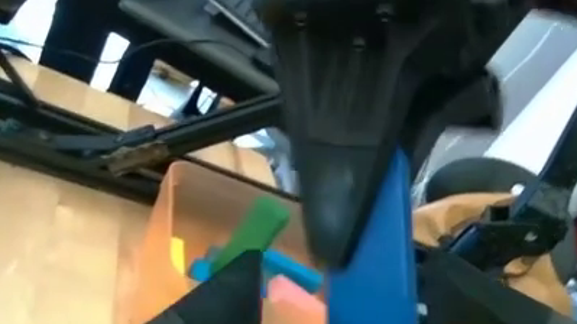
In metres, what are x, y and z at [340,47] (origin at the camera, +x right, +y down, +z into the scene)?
(0.015, -0.033, 0.139)

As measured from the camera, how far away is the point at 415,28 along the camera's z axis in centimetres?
12.3

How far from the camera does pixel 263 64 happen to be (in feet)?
2.222

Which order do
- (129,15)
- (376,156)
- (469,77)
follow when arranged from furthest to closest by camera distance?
(129,15) > (469,77) > (376,156)

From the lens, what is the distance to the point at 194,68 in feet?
2.110

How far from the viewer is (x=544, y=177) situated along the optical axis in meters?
0.563

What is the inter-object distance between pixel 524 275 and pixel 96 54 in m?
0.965

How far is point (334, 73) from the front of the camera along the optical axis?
0.458 ft

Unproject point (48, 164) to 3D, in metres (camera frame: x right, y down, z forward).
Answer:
(-0.185, 0.002, 0.359)

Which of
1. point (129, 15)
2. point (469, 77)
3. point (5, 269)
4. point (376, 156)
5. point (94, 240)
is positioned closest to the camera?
point (376, 156)

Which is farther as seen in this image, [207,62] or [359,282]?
[207,62]

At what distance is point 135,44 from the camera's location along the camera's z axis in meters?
0.640

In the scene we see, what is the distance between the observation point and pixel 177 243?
353 millimetres

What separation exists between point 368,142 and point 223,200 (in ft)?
0.875

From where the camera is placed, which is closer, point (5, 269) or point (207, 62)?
point (5, 269)

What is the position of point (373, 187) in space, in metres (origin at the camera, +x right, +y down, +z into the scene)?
(0.024, 0.007, 0.131)

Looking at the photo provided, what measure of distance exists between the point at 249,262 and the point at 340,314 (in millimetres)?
50

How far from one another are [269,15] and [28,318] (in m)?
0.227

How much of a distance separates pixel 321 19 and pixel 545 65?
3037 millimetres

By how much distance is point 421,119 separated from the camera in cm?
15.7

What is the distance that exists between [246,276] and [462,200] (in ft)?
3.744

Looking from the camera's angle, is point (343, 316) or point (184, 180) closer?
point (343, 316)

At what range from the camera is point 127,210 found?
38.1 centimetres
